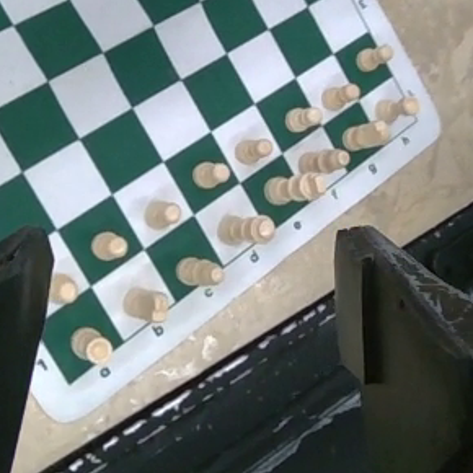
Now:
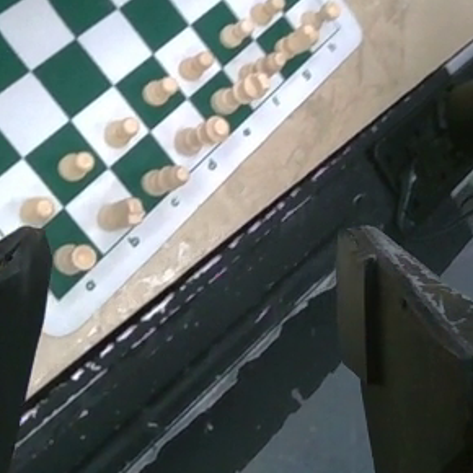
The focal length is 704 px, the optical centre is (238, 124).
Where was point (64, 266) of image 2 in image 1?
[79, 351]
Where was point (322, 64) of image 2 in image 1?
[391, 158]
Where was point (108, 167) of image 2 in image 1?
[144, 248]
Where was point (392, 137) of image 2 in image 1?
[455, 247]
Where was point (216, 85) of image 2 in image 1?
[272, 172]
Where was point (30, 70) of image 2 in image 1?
[79, 138]
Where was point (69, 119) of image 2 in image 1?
[111, 194]
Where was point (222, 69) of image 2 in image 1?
[282, 154]
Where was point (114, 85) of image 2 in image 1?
[165, 162]
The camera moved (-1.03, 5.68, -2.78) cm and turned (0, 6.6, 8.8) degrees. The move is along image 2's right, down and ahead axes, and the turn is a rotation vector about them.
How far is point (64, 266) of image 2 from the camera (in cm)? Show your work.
Same point in image 1: (79, 351)
Lens distortion: small
With the camera's turn undone = (79, 351) rotated by (0, -6.6, -8.8) degrees = (30, 387)
Parallax in y = 387 − 266 = 121 px
Pixels from centre = 387 − 124 = 263 px
Depth = (focal length × move down − pixels from centre × move ahead) / parallax = (704 × 5.68 − 263 × (-2.78)) / 121 = (3998.72 − (-731.14)) / 121 = 4729.86 / 121 = 39.1 cm
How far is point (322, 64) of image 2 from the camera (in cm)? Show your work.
Same point in image 1: (391, 158)
Lens distortion: small
With the camera's turn undone = (391, 158) rotated by (0, -6.6, -8.8) degrees = (311, 140)
Parallax in y = 140 − 64 = 76 px
Pixels from centre = 140 − 124 = 16 px
Depth = (focal length × move down − pixels from centre × move ahead) / parallax = (704 × 5.68 − 16 × (-2.78)) / 76 = (3998.72 − (-44.48)) / 76 = 4043.2 / 76 = 53.2 cm
